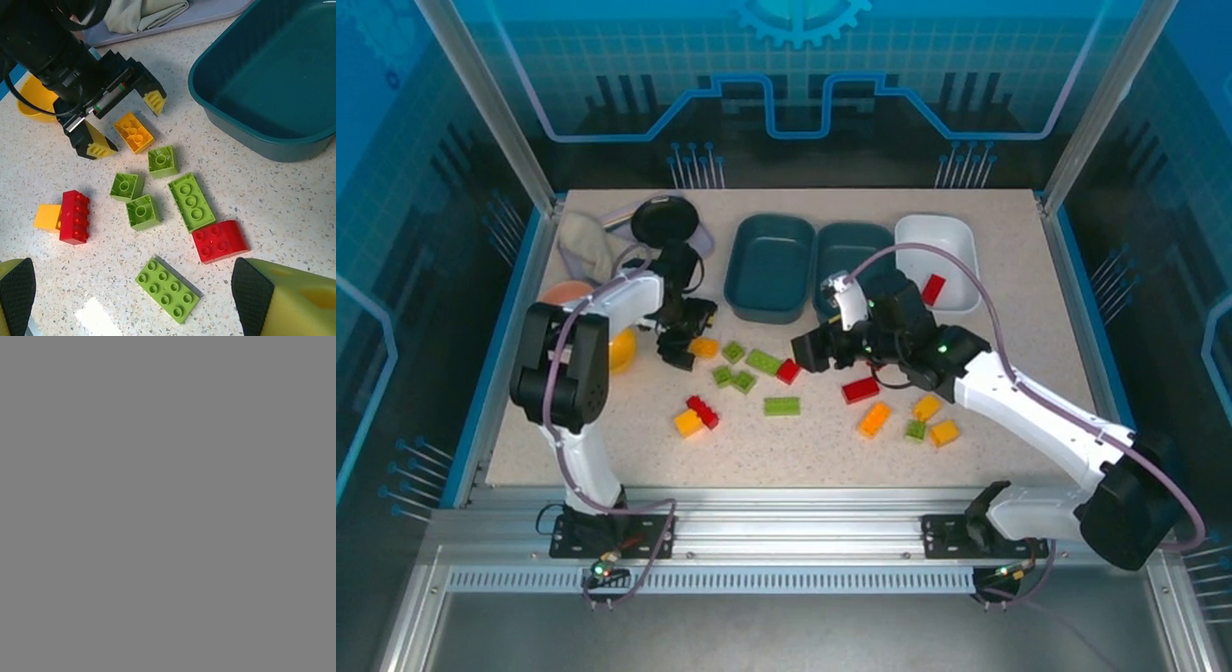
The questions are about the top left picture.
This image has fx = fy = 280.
Operator: How much length does the red rounded brick at pixel (220, 241) have?
Robot: 0.05m.
Operator: Please work out how wide the red rounded brick at pixel (220, 241) is.
Robot: 0.03m.
